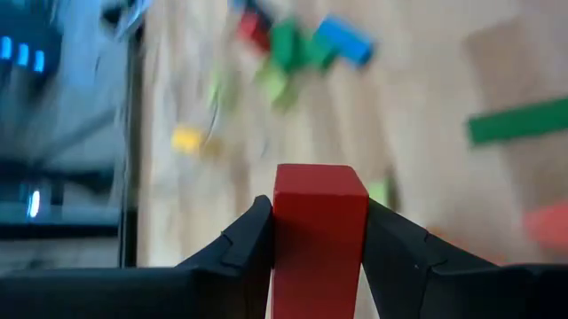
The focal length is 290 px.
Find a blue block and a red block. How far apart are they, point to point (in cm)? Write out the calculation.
Blue block: pixel (351, 42), depth ≈ 32.0 cm
Red block: pixel (253, 32), depth ≈ 33.8 cm
Gap across the image ≈ 11.4 cm
Depth gap = 33.8 - 32.0 = 1.8 cm
Total distance = √(gap across the image² + depth gap²) = √(11.4² + 1.8²) = 11.5 cm
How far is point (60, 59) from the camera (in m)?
2.93
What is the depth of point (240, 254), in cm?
6.4
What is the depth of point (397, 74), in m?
0.30
